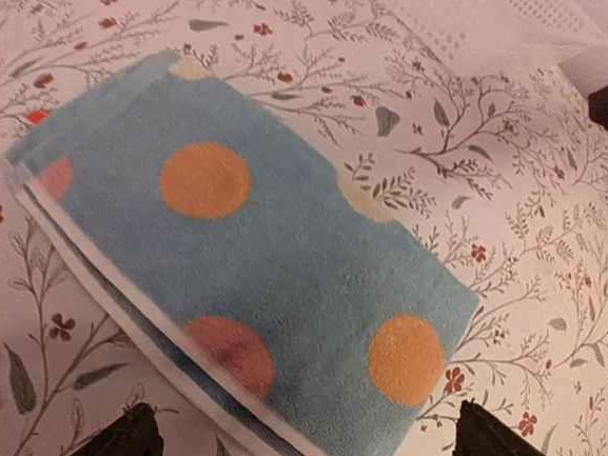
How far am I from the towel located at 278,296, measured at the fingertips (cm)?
roughly 7.5 cm
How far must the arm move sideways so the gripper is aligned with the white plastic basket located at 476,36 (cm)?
It's 14.0 cm right.
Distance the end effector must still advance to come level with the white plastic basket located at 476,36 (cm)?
About 23.2 cm along the axis.
